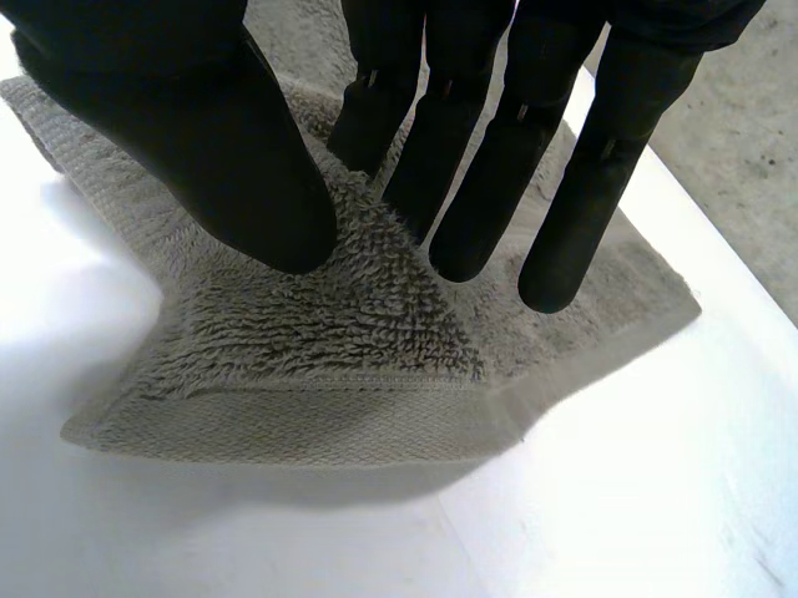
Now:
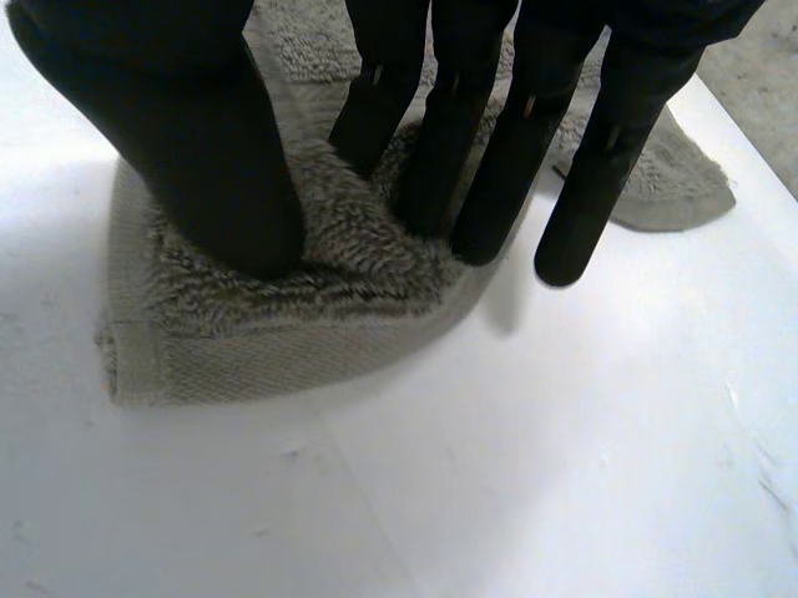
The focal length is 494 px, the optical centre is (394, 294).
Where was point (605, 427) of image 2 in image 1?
[630, 505]
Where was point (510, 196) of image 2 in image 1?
moved
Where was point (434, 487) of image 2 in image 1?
[513, 547]
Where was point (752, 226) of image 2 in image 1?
[737, 327]
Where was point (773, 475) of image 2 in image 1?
[767, 552]
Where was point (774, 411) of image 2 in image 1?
[765, 496]
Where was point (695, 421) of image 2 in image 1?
[699, 502]
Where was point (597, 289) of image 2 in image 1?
[617, 389]
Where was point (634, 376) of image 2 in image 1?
[649, 463]
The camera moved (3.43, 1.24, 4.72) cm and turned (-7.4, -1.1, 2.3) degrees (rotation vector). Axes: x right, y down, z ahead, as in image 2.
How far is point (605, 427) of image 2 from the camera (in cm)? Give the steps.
In image 1: (630, 505)
Lens distortion: small
Without the rotation = (630, 505) rotated by (7.4, 1.1, -2.3) degrees = (638, 425)
Parallax in x = 638 - 605 = 33 px
Pixels from centre = 638 - 394 = 244 px
Depth = (focal length * move right - pixels from centre * move ahead) / parallax = (494 * 3.43 - 244 * 4.72) / 33 = (1694.42 - 1151.68) / 33 = 542.74 / 33 = 16.4 cm
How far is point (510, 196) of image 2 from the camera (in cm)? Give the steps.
In image 1: it moved, so can't triangulate
Estimated depth ~ 14.0 cm
